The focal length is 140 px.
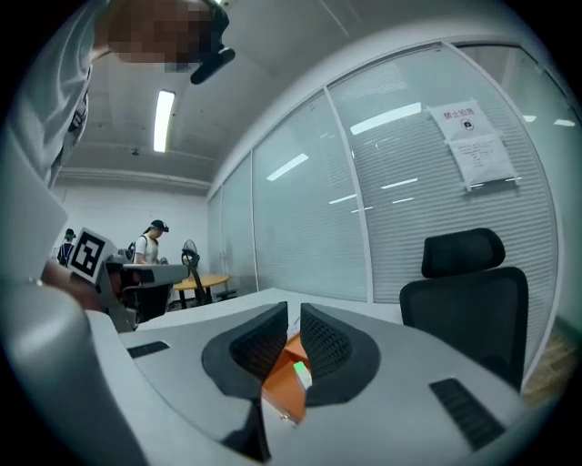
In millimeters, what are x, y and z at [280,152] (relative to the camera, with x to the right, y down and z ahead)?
(-109, -763, 1198)

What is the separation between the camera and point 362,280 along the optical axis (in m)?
0.681

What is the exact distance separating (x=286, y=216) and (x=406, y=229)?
0.824 meters

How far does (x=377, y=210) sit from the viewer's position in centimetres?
64.1

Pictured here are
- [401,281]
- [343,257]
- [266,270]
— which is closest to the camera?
[401,281]

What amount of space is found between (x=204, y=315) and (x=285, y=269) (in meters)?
0.673

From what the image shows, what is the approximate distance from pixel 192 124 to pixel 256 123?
172.5cm

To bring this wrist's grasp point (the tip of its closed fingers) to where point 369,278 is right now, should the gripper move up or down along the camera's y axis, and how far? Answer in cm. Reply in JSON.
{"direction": "down", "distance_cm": 18.5}

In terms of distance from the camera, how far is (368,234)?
671 mm

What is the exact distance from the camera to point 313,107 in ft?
3.040

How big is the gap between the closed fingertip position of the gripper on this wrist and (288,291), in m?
1.020

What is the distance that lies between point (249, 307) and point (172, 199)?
373.8cm

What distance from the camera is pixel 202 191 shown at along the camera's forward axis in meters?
3.378

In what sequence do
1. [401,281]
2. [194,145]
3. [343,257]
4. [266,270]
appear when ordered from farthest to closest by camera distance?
[194,145]
[266,270]
[343,257]
[401,281]

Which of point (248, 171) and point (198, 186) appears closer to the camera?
point (248, 171)

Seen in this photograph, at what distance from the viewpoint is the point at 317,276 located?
890mm

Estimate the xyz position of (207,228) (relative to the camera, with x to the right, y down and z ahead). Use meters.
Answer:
(-2.193, -0.096, 3.257)

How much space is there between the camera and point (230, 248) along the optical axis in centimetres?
197.2

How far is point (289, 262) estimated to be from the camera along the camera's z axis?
3.538 ft

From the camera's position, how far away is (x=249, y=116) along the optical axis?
188.0 cm

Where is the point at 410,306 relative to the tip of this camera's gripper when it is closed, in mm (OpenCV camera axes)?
(425, 207, 253)

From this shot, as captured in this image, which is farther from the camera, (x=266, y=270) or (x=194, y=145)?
(x=194, y=145)

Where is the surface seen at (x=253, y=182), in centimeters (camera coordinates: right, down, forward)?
(-45.3, -58.7, 152.3)

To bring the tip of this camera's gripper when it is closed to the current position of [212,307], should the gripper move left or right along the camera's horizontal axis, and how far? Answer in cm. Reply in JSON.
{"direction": "left", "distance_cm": 49.9}

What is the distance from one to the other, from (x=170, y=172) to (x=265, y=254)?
13.026 ft

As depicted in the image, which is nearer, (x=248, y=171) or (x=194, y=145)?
(x=248, y=171)

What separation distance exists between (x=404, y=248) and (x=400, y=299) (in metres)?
0.274
